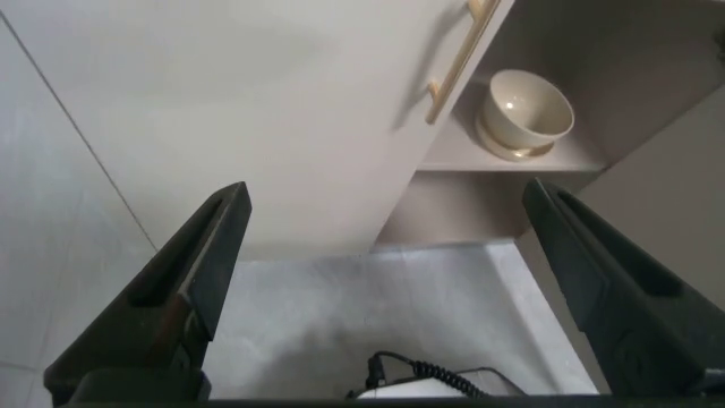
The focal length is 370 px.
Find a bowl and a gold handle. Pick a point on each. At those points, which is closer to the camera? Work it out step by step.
Bowl: at (527, 112), depth ≈ 62.9 cm
Gold handle: at (482, 16), depth ≈ 29.3 cm
Comparison: 29.3 < 62.9
Closer to the camera: gold handle
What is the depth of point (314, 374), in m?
0.75
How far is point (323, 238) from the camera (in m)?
0.67
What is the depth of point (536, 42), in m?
0.79
